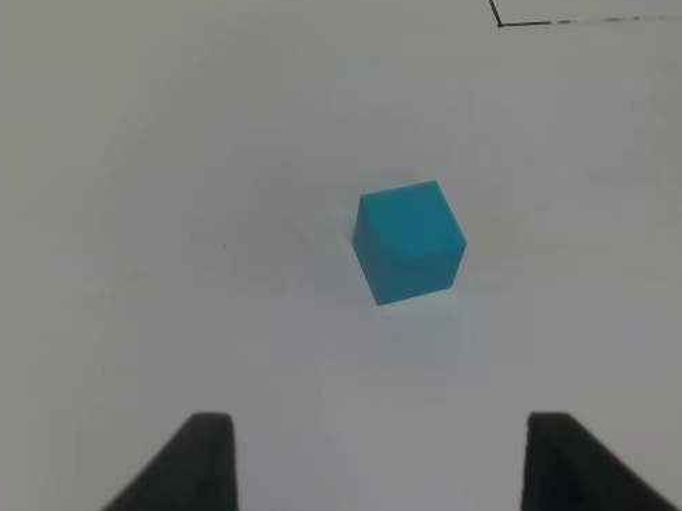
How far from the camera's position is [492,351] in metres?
0.394

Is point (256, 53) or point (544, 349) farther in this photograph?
point (256, 53)

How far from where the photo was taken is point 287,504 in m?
0.343

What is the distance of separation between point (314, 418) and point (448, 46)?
0.875ft

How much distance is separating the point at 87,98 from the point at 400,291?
0.212 meters

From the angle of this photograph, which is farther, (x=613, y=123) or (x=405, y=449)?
(x=613, y=123)

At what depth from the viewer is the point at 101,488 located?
342 millimetres

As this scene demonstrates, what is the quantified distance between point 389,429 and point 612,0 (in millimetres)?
353

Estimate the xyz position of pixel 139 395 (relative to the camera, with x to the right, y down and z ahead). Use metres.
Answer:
(-0.087, 0.060, 0.366)

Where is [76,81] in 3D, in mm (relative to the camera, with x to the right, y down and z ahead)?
(-149, -98, 477)

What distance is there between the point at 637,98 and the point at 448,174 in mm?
140

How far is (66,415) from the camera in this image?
1.174 feet

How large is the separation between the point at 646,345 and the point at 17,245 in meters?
0.306

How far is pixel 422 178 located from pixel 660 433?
0.176 m

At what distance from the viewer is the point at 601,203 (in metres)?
0.455

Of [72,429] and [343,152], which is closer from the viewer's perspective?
[72,429]

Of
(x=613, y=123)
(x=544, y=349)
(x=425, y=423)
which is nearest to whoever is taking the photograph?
(x=425, y=423)

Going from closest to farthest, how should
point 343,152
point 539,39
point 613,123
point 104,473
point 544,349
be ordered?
point 104,473
point 544,349
point 343,152
point 613,123
point 539,39

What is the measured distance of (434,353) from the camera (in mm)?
391

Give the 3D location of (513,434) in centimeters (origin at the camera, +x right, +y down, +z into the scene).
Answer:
(7.6, 7.9, 37.0)

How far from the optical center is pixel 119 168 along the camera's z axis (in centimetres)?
44.2

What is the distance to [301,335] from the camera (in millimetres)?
391

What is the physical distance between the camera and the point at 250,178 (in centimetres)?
44.5
